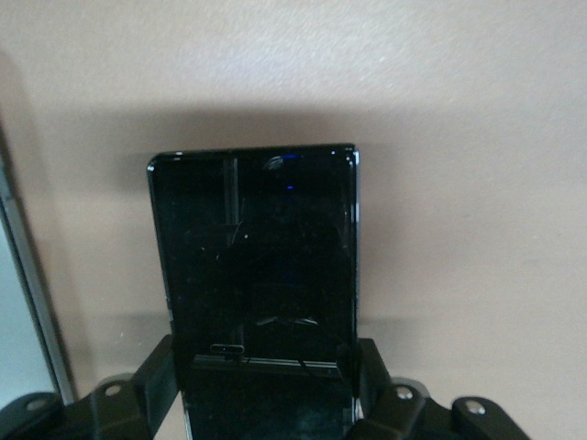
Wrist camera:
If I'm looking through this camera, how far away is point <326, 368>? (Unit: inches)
5.2 inches
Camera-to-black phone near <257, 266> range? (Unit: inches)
4.8 inches
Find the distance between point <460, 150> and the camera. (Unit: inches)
5.1 inches
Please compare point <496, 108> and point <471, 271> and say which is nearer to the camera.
Point <496, 108>
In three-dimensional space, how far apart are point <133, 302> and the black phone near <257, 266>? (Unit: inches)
2.6 inches
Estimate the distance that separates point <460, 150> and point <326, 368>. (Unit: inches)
3.7 inches
